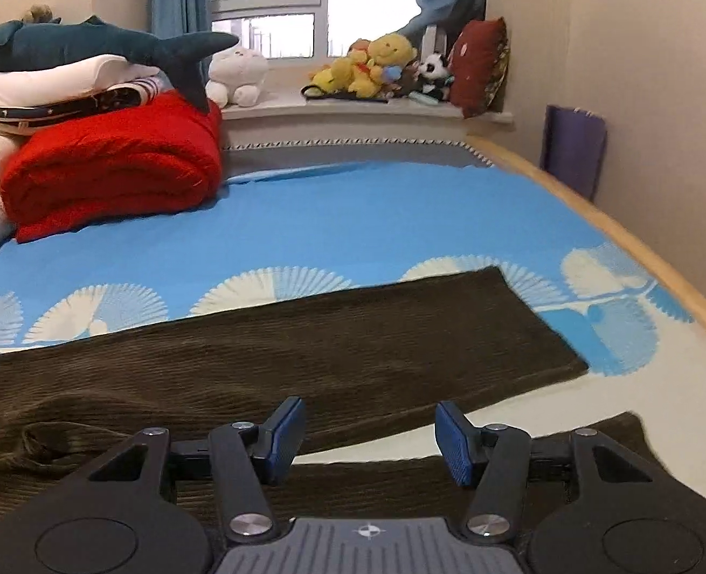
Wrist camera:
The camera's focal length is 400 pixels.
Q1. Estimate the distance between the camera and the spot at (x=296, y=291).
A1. The image puts the spot at (x=296, y=291) at a depth of 23.7 in.

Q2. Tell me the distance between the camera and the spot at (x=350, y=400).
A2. The z-distance from the camera to the spot at (x=350, y=400) is 16.5 in.

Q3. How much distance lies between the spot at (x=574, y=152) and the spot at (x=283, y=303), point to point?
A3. Measured in 3D, the distance from the spot at (x=574, y=152) to the spot at (x=283, y=303) is 42.5 in.

